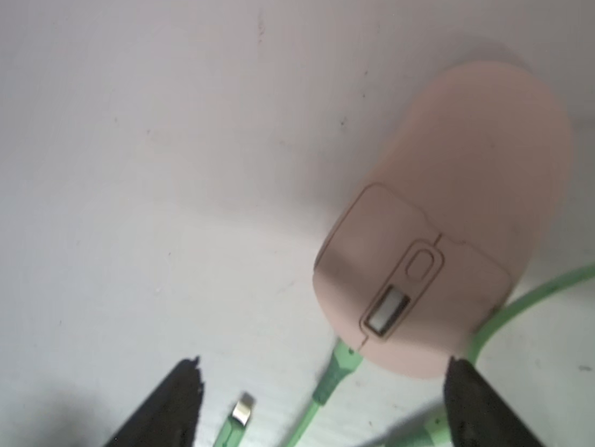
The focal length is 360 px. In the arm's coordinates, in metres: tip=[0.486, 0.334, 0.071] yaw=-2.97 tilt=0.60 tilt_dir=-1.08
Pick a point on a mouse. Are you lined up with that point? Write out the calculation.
Mouse: at (413, 286)
Spot straight below the gripper: (342, 342)
Gap right in the picture ≈ 0.024 m
Gap up in the picture ≈ 0.020 m
Picture right, in the arm's axes = (cos(yaw), sin(yaw)) = (cos(-2.97), sin(-2.97)) = (-0.985, -0.171)
Picture up, in the arm's axes = (-sin(yaw), cos(yaw)) = (0.171, -0.985)
Move = gap right · picture right + gap up · picture up = 0.024 · (-0.985, -0.171) + 0.020 · (0.171, -0.985) = (-0.020, -0.024) m
Goal = tip + move = (0.486, 0.334) + (-0.020, -0.024) = (0.466, 0.310) m
Length of the move = √((-0.020)² + (-0.024)²) = 0.031 m
Lined up (within 0.02 m)? 0.031 ≥ 0.02, so no
